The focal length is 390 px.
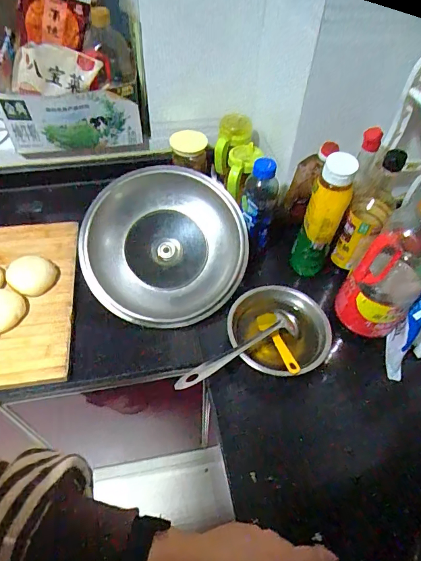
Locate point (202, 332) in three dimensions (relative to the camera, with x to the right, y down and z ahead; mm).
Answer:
(-15, 89, 667)

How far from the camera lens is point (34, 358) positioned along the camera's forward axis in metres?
0.623

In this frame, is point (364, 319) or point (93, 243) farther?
point (93, 243)

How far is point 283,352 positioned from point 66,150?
632 millimetres

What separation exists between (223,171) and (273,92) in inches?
14.65

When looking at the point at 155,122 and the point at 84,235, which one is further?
the point at 155,122

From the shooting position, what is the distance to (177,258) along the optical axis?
0.740 metres

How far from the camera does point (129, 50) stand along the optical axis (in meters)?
0.729

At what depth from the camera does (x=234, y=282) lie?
696 millimetres

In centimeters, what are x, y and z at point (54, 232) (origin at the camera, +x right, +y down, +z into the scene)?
(-31.4, -9.6, 77.8)

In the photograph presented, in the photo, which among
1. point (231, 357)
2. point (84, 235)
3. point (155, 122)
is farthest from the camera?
point (155, 122)

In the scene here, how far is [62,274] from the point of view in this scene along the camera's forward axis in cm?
74.2

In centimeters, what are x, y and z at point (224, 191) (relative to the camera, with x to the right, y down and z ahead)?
(2.6, -16.8, 73.3)

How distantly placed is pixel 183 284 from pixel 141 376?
18.4 centimetres

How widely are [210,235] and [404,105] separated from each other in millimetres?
391

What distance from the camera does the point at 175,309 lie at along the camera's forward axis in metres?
0.694

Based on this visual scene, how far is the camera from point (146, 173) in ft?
2.338

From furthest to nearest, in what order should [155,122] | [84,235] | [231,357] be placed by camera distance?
1. [155,122]
2. [84,235]
3. [231,357]

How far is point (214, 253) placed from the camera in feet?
2.396

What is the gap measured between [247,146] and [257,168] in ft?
0.423

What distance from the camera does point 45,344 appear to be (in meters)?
0.639

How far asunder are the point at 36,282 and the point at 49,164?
0.315m

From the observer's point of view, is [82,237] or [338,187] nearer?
[338,187]
